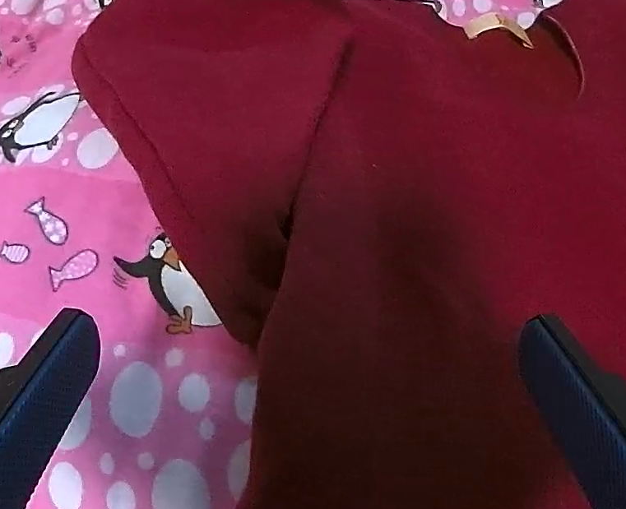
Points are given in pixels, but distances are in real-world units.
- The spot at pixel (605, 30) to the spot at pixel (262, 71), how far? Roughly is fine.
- 23 cm
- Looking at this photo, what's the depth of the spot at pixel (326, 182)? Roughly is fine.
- 17 cm
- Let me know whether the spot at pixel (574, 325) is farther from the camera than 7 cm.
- yep
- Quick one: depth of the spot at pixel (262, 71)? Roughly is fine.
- 19 cm
